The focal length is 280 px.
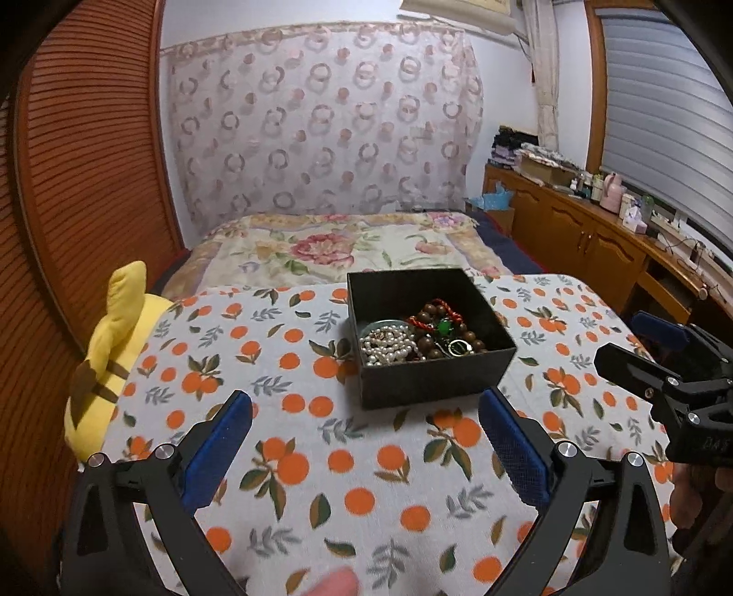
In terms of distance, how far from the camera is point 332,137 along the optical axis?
5.575 ft

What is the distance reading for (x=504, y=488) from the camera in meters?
0.164

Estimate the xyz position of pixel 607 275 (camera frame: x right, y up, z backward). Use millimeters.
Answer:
(1231, 185, -1037)

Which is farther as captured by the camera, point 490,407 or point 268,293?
point 268,293

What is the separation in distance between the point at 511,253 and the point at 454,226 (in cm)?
33.9

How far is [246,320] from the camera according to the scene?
31.5 centimetres

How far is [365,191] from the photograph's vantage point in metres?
1.986

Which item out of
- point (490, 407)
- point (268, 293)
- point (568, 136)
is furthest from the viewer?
point (568, 136)

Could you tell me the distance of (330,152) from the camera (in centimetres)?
176.6

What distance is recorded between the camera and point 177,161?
1523mm

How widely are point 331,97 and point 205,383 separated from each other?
2002 millimetres

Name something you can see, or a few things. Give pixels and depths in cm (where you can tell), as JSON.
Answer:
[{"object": "floral cover", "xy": [330, 247], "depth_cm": 112.2}, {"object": "yellow plush toy", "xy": [110, 349]}, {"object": "orange-print tablecloth", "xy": [321, 440], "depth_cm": 20.3}, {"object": "black open box", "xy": [434, 381], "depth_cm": 21.1}, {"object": "wooden cabinet", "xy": [596, 238], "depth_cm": 107.4}, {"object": "white pearl string", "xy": [386, 343]}]

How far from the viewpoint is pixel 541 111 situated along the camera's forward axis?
139.7 cm

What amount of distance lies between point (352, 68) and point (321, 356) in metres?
2.047

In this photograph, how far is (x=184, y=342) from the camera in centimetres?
28.2

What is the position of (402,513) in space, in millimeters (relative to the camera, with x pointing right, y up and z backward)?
(25, -138, -157)

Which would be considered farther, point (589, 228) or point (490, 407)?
point (589, 228)

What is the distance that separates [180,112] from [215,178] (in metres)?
0.630
